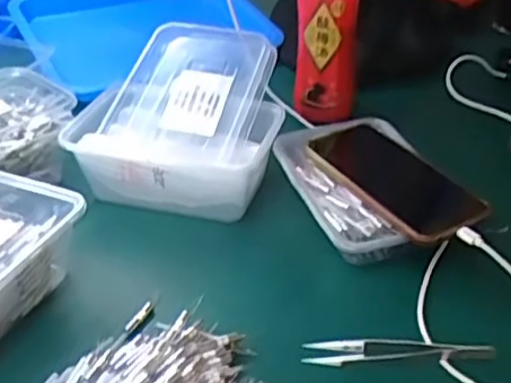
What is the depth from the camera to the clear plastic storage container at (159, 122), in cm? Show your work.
Edge pixels: (63, 129), (280, 129)
Actual size across the view ≈ 19.8 cm
Size in the image = 280 - 63 = 217 px
Focal length ≈ 690 px
Depth = focal length * actual size / size in the image = 690 * 19.8 / 217 = 63.0 cm
